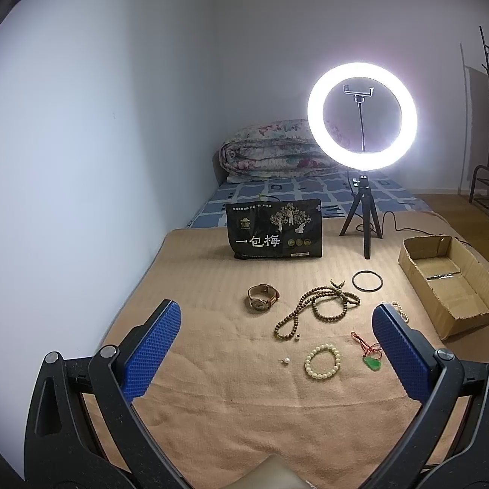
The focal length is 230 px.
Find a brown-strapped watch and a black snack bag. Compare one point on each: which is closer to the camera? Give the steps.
Brown-strapped watch: pixel (259, 304), depth ~ 43.9 cm
Black snack bag: pixel (261, 230), depth ~ 57.4 cm
Compare the depths: 43.9 < 57.4
Answer: brown-strapped watch
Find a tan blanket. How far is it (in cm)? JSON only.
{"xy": [222, 404], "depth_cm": 27.0}
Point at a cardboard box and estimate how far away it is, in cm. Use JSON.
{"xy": [460, 296], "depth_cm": 36.8}
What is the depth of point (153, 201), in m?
0.655
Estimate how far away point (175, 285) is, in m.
0.520
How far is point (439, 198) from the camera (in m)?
1.690
